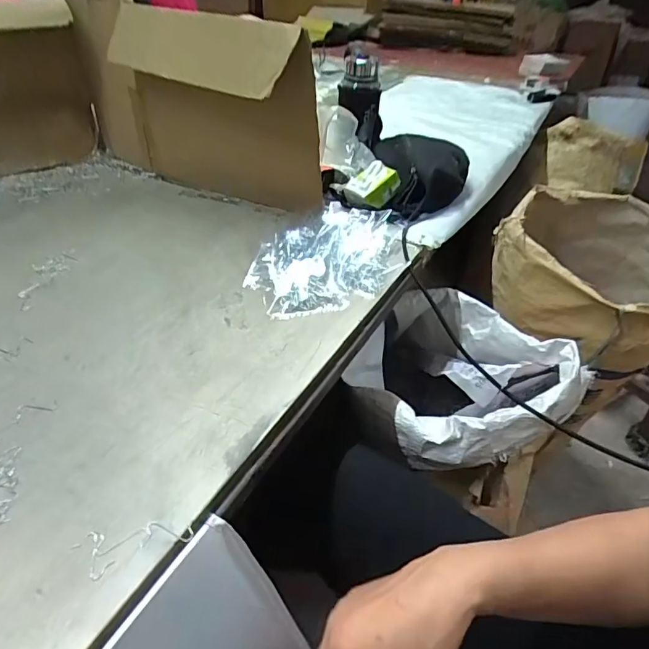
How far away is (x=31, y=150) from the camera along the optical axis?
903 millimetres

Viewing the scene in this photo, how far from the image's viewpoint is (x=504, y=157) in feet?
3.471

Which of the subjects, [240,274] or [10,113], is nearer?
[240,274]

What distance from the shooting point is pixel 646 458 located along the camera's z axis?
1.338m

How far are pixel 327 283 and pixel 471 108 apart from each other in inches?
43.19

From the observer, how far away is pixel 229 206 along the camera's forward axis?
0.764m

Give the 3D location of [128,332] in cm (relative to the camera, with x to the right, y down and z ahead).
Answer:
(-21.5, 0.9, 51.5)

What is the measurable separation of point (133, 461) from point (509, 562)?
0.295 metres

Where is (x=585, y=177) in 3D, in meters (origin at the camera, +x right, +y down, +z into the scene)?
(0.877, -0.493, 1.571)

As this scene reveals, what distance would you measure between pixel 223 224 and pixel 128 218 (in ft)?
0.458

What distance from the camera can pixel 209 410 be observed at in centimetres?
43.0

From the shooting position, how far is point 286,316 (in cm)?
53.6

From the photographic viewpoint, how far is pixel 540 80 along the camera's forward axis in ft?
5.851

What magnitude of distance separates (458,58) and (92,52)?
1.767m

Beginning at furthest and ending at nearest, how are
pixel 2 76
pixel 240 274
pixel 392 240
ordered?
pixel 2 76 → pixel 392 240 → pixel 240 274

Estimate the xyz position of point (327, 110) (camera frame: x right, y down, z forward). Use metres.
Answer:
(0.004, -0.340, 0.744)

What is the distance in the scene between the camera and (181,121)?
2.385 ft

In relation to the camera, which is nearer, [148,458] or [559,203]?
[148,458]

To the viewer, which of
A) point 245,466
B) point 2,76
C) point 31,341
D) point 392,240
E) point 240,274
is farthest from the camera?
point 2,76

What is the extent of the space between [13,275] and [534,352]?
696mm

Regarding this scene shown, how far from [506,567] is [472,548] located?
0.96 inches

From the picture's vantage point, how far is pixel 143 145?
85.3 cm
